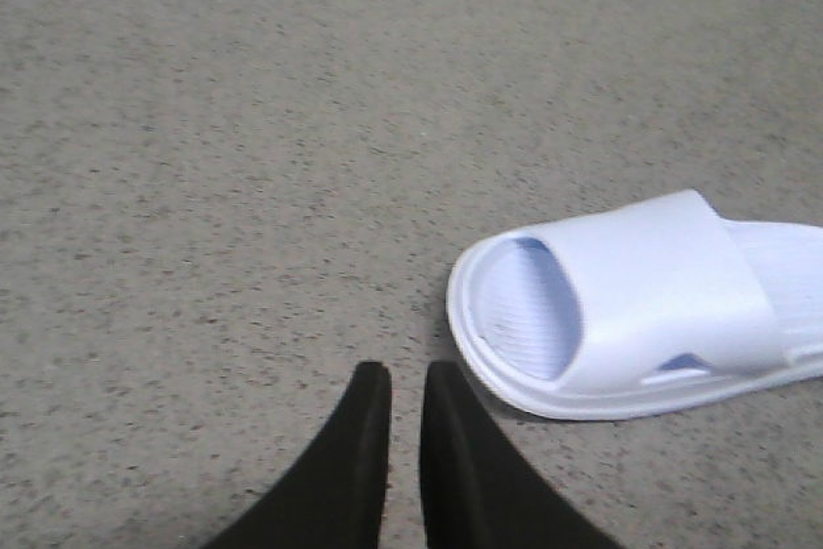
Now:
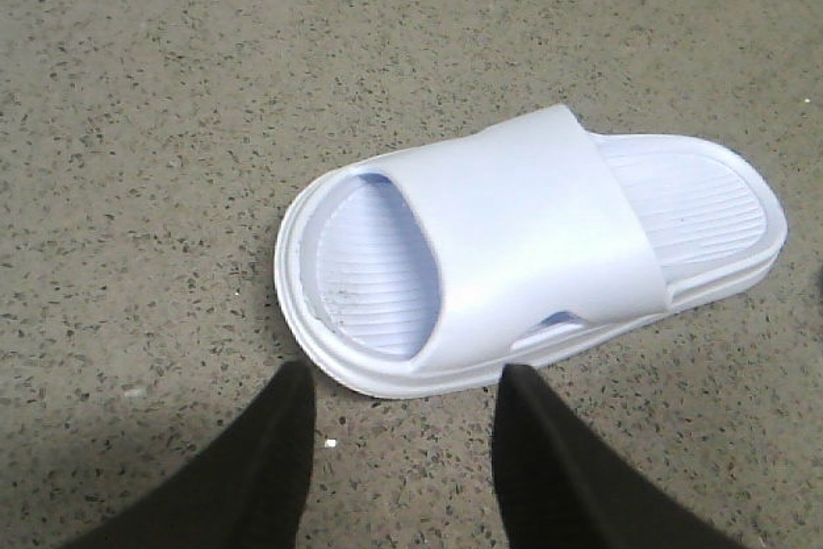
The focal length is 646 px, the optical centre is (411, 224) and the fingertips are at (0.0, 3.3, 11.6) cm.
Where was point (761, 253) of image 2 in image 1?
out of view
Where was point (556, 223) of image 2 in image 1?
[684, 279]
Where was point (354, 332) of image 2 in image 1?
[508, 355]
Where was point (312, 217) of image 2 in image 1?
[478, 266]
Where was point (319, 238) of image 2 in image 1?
[482, 283]
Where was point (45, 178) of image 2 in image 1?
[285, 231]
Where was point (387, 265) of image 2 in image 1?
[535, 311]
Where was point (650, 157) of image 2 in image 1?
[777, 240]
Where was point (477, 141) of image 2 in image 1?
[616, 215]
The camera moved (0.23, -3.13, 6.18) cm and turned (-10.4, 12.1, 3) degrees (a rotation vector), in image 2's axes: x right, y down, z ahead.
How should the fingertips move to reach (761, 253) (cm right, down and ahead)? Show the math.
Same point in image 1: out of view, so can't triangulate
Estimated depth ≈ 28.5 cm
Right of the camera = (x - centre x) · depth / focal length = (761 - 411) · 28.5 / 646 = 15.4 cm
Down from the camera = (y - centre y) · depth / focal length = (253 - 224) · 28.5 / 646 = 1.3 cm
Offset = (right, down, depth) - fingertips = (15.4, 1.3, 28.5) - (0.0, 3.3, 11.6) = (15.4, -2.0, 16.9) cm
Between the fingers? no
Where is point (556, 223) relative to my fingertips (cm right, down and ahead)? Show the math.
Same point in image 1: (684, 279)
Lens distortion: small
With the camera's turn undone = (684, 279) rotated by (10.4, -12.1, -3) degrees = (534, 151)
Disparity in y = 151 - 223 = -72 px
Pixels from centre = 151 - 224 = -73 px
Depth = (focal length · move down - pixels from centre · move ahead) / disparity = (646 · (-3.13) - (-73) · 6.18) / (-72) = (-2021.98 - (-451.14)) / (-72) = -1570.84 / (-72) = 21.8 cm
Right of the camera = (x - centre x) · depth / focal length = (556 - 411) · 21.8 / 646 = 4.9 cm
Down from the camera = (y - centre y) · depth / focal length = (223 - 224) · 21.8 / 646 = 0.0 cm
Offset = (right, down, depth) - fingertips = (4.9, 0.0, 21.8) - (0.0, 3.3, 11.6) = (4.9, -3.3, 10.2) cm
Between the fingers? no
